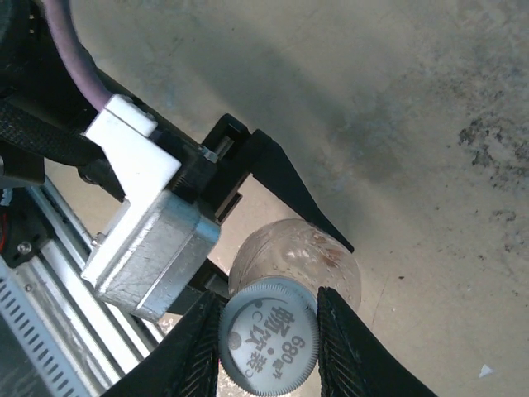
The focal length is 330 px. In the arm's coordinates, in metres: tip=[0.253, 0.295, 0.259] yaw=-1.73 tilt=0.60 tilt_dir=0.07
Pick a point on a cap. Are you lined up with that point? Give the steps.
Cap: pixel (269, 341)
Going straight down, the gripper lands at: (269, 307)
Error right in the image ~ 0.003 m
Error up in the image ~ -0.004 m
Image right, in the arm's axes = (cos(yaw), sin(yaw)) = (cos(-1.73), sin(-1.73)) = (-0.159, -0.987)
Image up, in the arm's axes = (-sin(yaw), cos(yaw)) = (0.987, -0.159)
Move = error right * image right + error up * image up = 0.003 * (-0.159, -0.987) + (-0.004) * (0.987, -0.159) = (-0.004, -0.002) m
New position = tip + move = (0.253, 0.295) + (-0.004, -0.002) = (0.249, 0.293) m
Distance to move = sqrt((-0.004)**2 + (-0.002)**2) = 0.004 m
Lined up (within 0.02 m)? 0.004 < 0.02, so yes
